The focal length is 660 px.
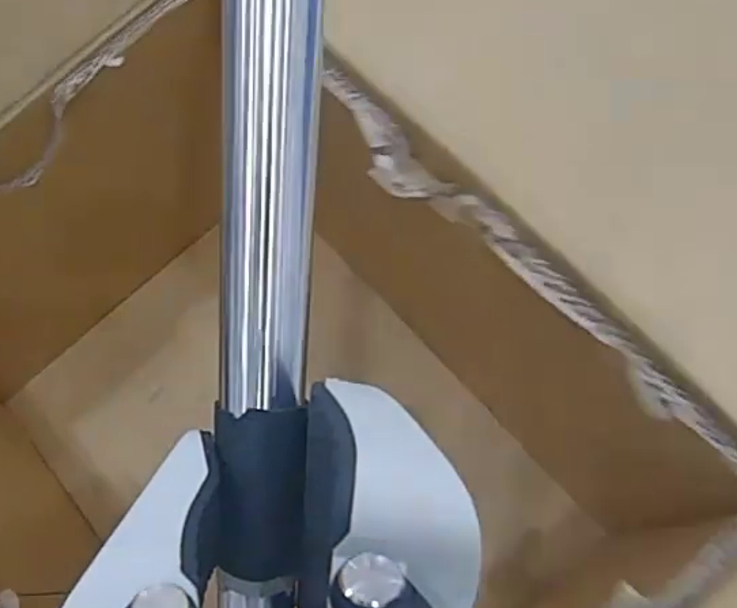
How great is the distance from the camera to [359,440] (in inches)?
4.07

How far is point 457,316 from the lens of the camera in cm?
31.3

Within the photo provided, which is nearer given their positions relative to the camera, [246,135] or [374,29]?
[246,135]

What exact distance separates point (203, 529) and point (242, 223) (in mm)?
50

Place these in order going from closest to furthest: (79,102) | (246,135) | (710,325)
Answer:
1. (246,135)
2. (710,325)
3. (79,102)

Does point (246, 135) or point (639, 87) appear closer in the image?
point (246, 135)

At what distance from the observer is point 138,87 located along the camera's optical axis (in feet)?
0.973

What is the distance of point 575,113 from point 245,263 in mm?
172

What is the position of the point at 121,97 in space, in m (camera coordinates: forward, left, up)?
(0.294, 0.110, 0.089)

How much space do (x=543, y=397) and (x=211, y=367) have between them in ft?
0.615

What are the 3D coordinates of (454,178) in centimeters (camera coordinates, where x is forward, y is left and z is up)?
(24.5, -2.9, 4.1)

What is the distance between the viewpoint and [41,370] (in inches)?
14.93

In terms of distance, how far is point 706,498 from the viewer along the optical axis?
0.235m

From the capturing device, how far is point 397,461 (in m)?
0.100

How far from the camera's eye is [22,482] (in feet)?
1.016

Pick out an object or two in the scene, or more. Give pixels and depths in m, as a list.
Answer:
- rod (271, 97): 0.105 m

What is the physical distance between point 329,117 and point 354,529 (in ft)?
0.707

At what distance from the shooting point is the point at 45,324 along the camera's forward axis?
0.356 meters
